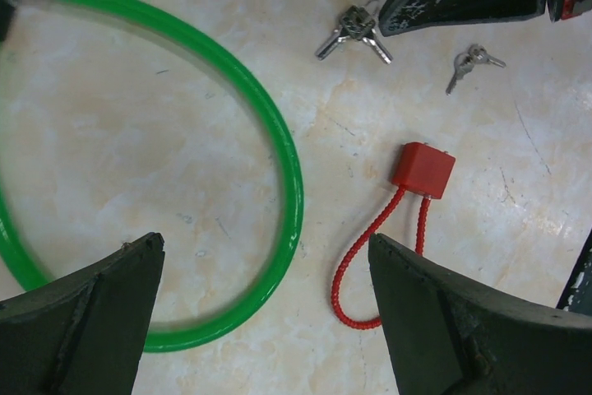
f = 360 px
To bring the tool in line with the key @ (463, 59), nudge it right.
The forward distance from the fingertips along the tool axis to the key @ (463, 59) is 16 cm.
